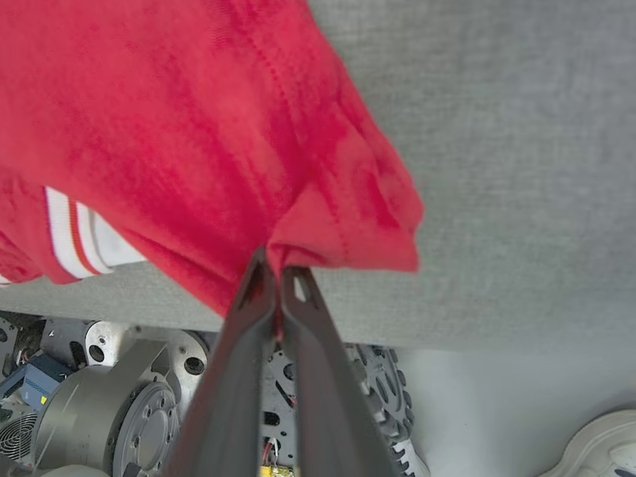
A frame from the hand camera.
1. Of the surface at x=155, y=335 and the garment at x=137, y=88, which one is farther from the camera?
the surface at x=155, y=335
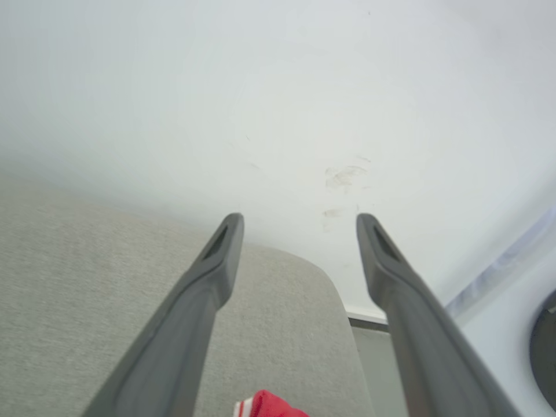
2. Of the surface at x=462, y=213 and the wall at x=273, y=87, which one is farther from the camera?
the surface at x=462, y=213
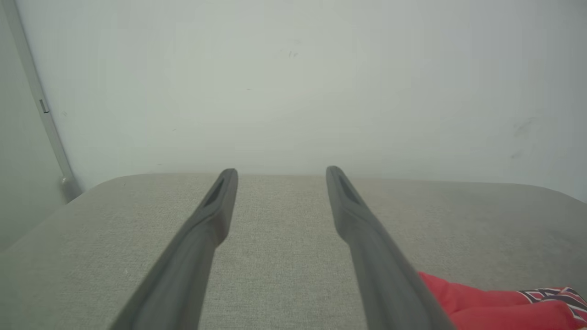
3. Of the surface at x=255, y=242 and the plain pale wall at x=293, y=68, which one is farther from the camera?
the plain pale wall at x=293, y=68
